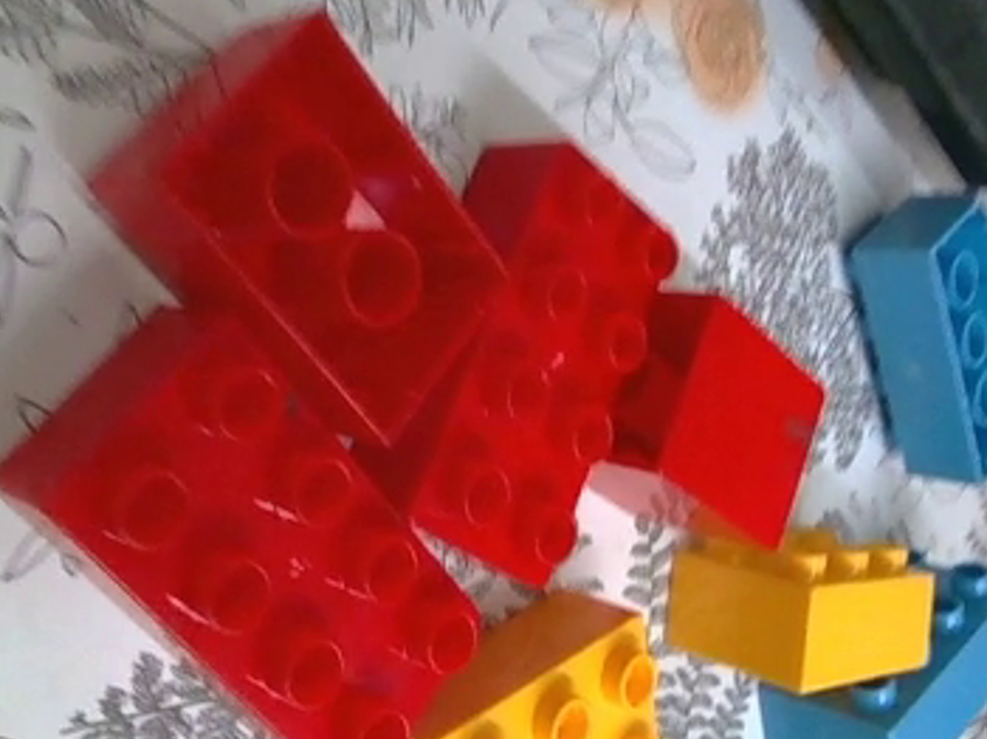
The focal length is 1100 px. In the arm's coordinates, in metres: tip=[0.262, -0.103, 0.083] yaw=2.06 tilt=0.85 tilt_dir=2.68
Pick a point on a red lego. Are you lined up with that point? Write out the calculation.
Red lego: pixel (224, 509)
Spot straight below the gripper: (207, 570)
Offset right in the image ~ 0.004 m
Offset up in the image ~ 0.006 m
Image right, in the arm's axes = (cos(yaw), sin(yaw)) = (cos(2.06), sin(2.06)) = (-0.470, 0.883)
Image up, in the arm's axes = (-sin(yaw), cos(yaw)) = (-0.883, -0.470)
Move = offset right * image right + offset up * image up = 0.004 * (-0.470, 0.883) + 0.006 * (-0.883, -0.470) = (-0.007, 0.001) m
Goal = tip + move = (0.262, -0.103) + (-0.007, 0.001) = (0.255, -0.102) m
Distance to move = sqrt((-0.007)**2 + 0.001**2) = 0.007 m
Lined up (within 0.02 m)? 0.007 < 0.02, so yes
